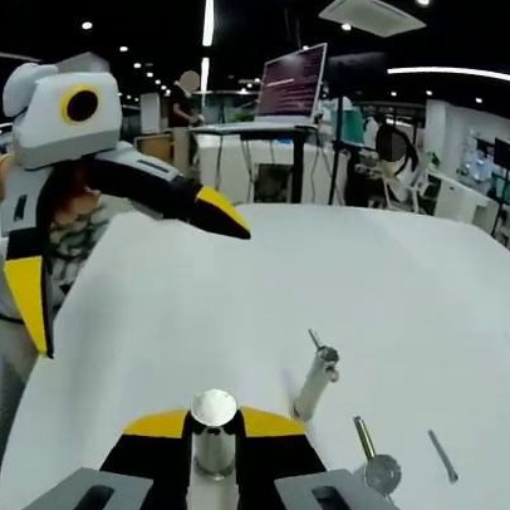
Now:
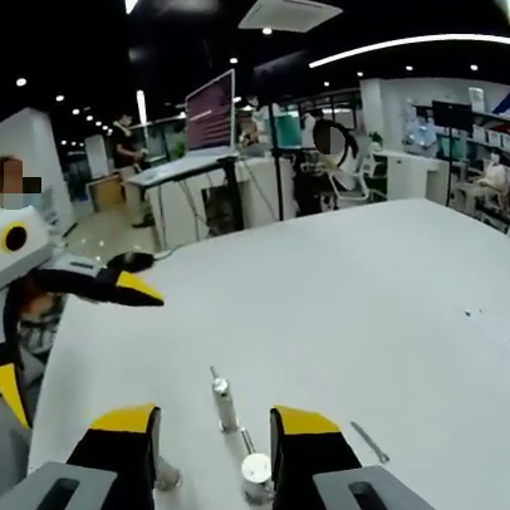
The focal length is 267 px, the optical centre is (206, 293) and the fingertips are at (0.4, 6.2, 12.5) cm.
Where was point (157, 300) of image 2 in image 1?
[242, 230]
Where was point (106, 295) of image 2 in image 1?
[176, 211]
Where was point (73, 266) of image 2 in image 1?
[141, 165]
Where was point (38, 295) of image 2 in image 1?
[83, 194]
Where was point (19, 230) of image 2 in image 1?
[88, 96]
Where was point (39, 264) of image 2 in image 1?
[98, 151]
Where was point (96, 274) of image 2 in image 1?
[171, 179]
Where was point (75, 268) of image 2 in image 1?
[145, 167]
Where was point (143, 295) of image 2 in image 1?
[227, 219]
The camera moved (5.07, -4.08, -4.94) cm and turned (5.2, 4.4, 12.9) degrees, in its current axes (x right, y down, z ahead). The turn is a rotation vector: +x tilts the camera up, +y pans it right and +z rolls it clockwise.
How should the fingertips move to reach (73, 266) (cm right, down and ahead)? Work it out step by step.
Same point in image 1: (141, 165)
Lens distortion: too large to triangulate
Estimated depth ≈ 23.4 cm
Right of the camera ≈ -12.8 cm
Down from the camera ≈ -2.5 cm
Offset = (right, down, depth) - fingertips = (-12.8, -2.5, 23.4) - (0.4, 6.2, 12.5) = (-13.2, -8.7, 10.9) cm
Between the fingers? no
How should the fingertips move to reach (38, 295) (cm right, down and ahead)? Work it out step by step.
Same point in image 1: (83, 194)
Lens distortion: too large to triangulate
Estimated depth ≈ 23.5 cm
Right of the camera ≈ -17.3 cm
Down from the camera ≈ 0.3 cm
Offset = (right, down, depth) - fingertips = (-17.3, 0.3, 23.5) - (0.4, 6.2, 12.5) = (-17.7, -5.9, 11.0) cm
Between the fingers? no
